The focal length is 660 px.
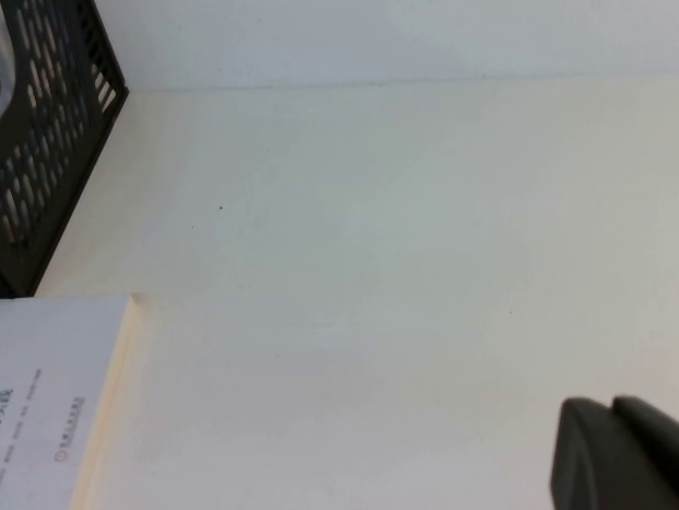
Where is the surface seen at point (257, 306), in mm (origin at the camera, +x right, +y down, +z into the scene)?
(-55, 35, 444)

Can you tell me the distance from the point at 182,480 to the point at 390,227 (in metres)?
0.225

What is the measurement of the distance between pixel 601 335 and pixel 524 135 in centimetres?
19.9

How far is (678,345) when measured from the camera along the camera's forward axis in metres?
0.399

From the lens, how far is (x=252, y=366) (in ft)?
1.353

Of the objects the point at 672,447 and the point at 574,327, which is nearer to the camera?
the point at 672,447

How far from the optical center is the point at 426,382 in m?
0.395

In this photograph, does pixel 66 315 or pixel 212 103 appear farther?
pixel 212 103

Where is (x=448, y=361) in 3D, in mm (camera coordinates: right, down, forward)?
(67, 65, 404)

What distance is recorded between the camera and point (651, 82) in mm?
576

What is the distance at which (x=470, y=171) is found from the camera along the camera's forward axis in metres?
0.519

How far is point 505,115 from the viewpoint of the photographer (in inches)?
22.12

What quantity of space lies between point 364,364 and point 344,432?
4.7 centimetres

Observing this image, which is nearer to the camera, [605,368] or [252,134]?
[605,368]

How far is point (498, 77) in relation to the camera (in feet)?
1.951

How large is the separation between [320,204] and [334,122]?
102 mm

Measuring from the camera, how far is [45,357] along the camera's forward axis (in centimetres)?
41.8
